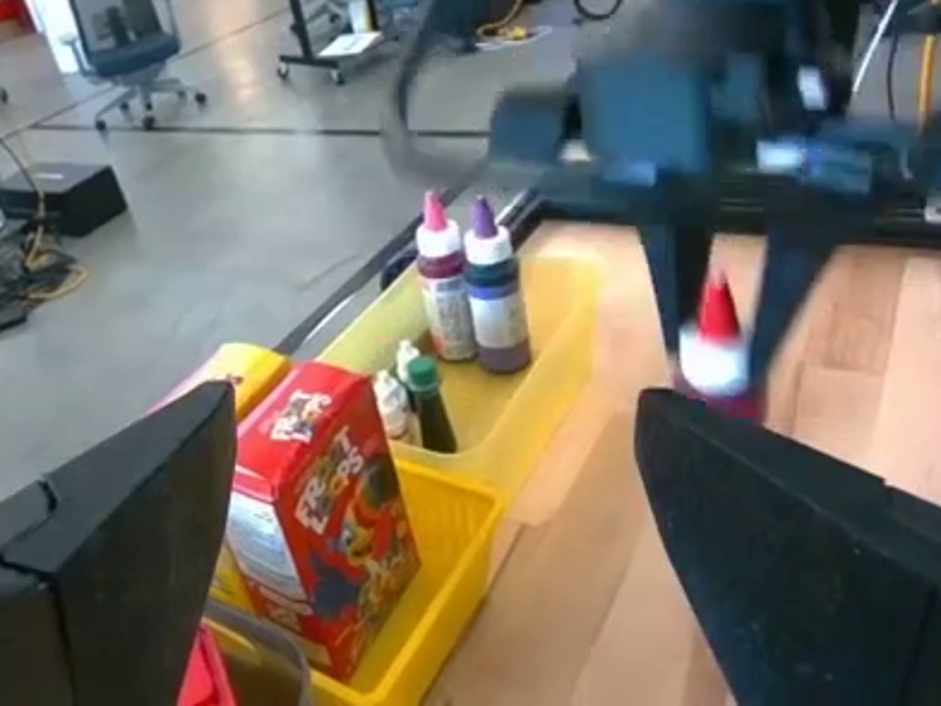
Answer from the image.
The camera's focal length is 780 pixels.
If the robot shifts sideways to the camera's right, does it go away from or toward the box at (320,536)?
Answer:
away from
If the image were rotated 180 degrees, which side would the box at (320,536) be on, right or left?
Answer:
right
